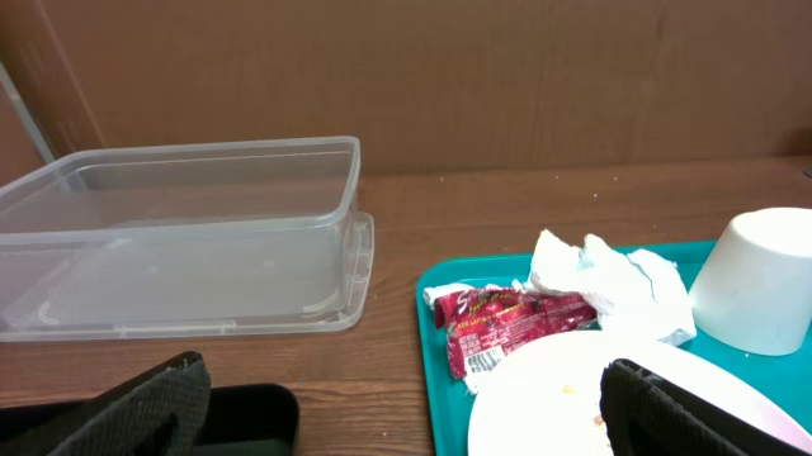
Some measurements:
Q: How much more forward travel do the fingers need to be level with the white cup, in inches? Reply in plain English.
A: The fingertips would draw even with the white cup after a forward move of 6 inches.
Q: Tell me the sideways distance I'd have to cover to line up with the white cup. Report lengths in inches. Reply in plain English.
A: The TCP must translate sideways to align with the white cup, by 9 inches to the right.
